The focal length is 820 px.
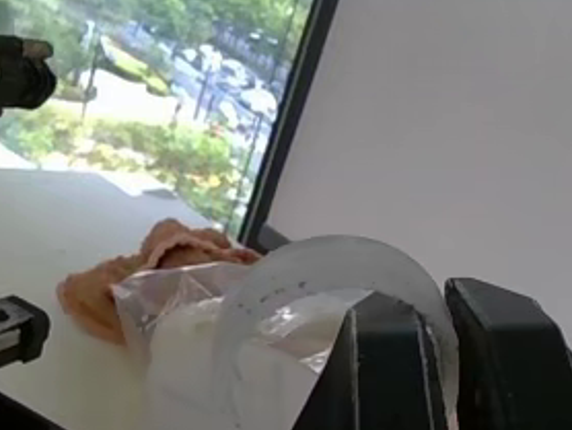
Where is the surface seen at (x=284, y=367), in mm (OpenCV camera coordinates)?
(0, 19, 101)

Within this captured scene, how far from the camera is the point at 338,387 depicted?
7.2 centimetres

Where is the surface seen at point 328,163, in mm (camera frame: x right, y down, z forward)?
(44, -51, 821)

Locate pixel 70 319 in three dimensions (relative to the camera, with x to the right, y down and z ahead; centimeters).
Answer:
(-15.1, 7.5, 57.8)

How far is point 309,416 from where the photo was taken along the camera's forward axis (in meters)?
0.070

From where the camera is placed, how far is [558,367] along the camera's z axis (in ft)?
0.235

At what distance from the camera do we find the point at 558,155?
0.652 metres

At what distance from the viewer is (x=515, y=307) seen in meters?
0.085

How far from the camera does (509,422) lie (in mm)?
66

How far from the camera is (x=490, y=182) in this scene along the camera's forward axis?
0.696m

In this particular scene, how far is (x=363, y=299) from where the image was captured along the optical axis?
0.309 ft

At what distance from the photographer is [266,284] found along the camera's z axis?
0.102m
